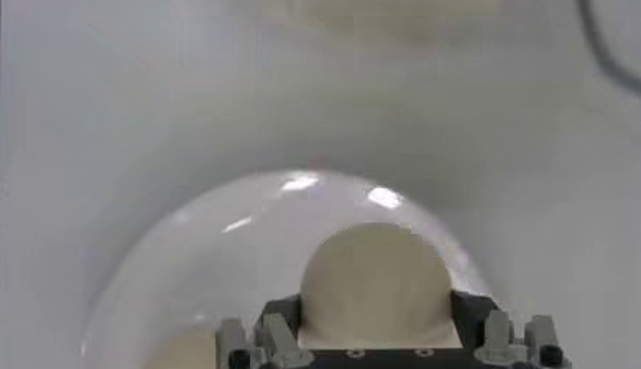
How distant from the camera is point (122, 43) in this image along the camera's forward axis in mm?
357

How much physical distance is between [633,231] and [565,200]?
68 mm

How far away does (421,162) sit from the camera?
14.48 inches

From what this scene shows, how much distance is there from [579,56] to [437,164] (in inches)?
6.02

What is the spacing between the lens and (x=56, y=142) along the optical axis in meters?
0.352

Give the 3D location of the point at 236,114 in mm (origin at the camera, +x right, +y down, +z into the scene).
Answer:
(-62, -52, 360)

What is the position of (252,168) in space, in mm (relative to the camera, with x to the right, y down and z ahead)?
(-50, -12, 360)

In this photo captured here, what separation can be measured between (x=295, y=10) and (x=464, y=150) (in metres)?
0.170

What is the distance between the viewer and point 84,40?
1.166ft

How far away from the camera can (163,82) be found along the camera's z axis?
1.174 ft

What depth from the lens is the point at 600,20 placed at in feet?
1.248

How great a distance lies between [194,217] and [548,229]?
0.906 ft

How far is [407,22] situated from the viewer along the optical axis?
0.370m

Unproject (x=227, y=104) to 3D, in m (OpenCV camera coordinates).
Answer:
(-0.068, -0.060, 0.360)

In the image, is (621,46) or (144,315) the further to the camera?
(621,46)

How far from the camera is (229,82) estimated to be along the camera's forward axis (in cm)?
36.1

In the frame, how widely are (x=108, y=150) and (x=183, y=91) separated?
68 millimetres

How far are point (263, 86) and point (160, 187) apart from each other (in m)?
0.106

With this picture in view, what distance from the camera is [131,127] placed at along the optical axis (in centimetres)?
35.5
